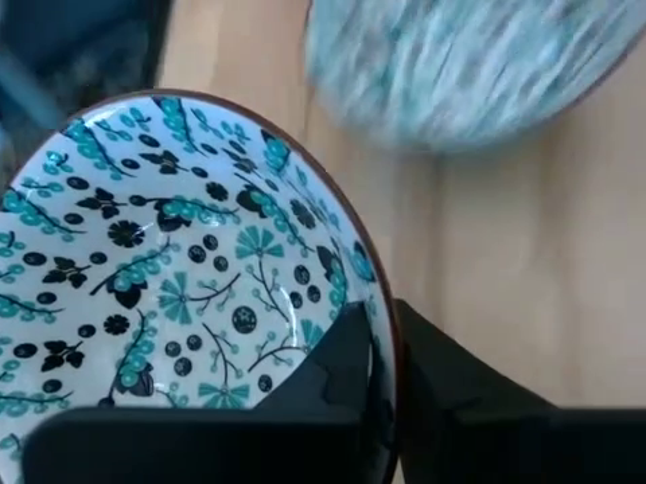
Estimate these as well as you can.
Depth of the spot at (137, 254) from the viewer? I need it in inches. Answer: The camera is 6.4 in from the spot at (137, 254).
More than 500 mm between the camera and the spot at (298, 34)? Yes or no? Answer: no
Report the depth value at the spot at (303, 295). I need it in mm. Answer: 141 mm.
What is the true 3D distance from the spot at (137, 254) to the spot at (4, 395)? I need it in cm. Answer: My estimate is 6.1 cm.
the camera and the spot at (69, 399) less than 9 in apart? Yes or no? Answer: yes
